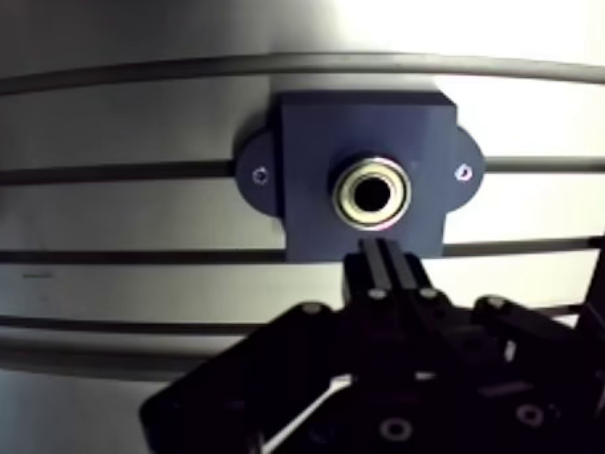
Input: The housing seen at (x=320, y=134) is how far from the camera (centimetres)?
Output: 21.0cm
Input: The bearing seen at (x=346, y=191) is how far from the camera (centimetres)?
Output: 21.5cm
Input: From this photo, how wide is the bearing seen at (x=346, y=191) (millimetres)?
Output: 35mm
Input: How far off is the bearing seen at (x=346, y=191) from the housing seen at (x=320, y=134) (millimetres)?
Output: 27mm
